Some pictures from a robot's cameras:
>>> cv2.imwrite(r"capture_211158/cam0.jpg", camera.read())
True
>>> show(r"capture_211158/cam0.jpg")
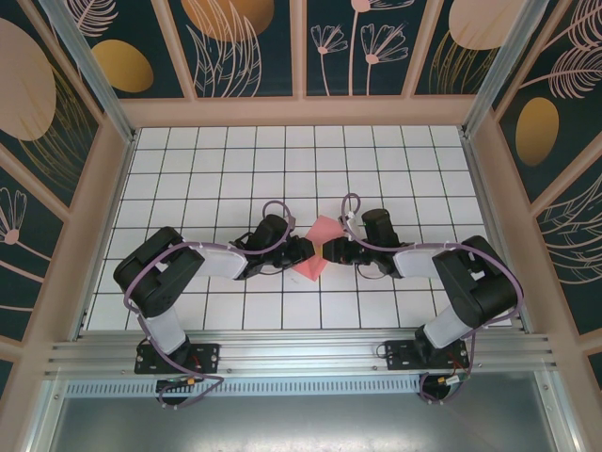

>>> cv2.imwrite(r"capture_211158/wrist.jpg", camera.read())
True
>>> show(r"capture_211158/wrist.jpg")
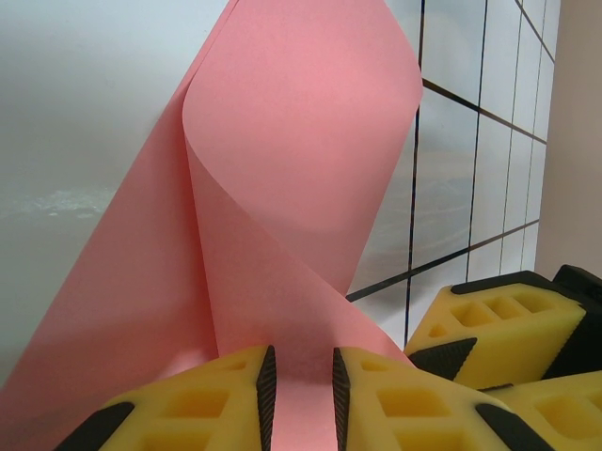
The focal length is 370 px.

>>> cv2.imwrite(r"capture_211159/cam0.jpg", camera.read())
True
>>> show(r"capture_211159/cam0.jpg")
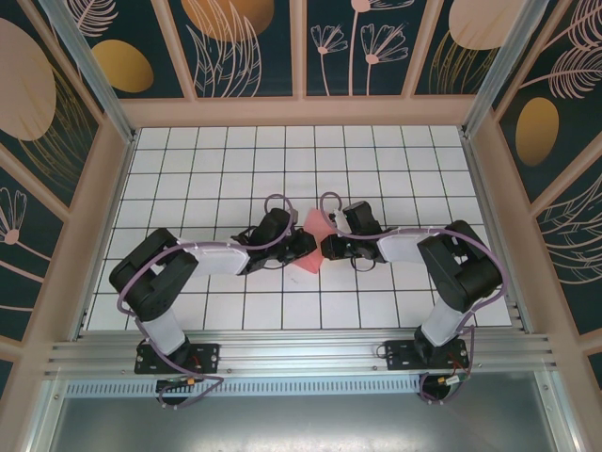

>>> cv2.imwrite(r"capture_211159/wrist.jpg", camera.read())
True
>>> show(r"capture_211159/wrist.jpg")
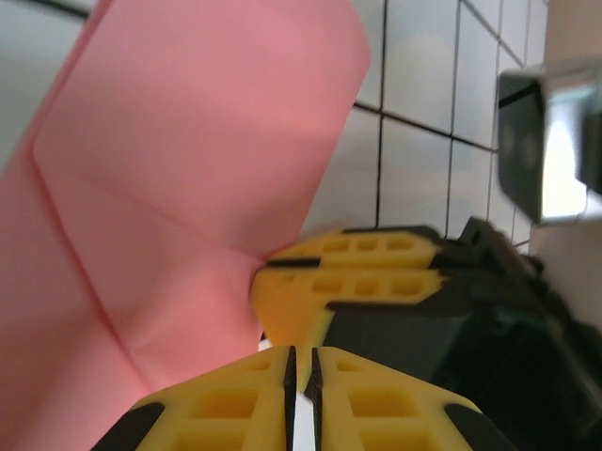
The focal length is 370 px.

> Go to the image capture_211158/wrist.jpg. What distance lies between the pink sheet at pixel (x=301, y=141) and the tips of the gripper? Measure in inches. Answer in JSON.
{"result_in": 2.8}
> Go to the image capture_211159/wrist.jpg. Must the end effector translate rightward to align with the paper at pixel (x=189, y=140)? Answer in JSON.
{"result": false}
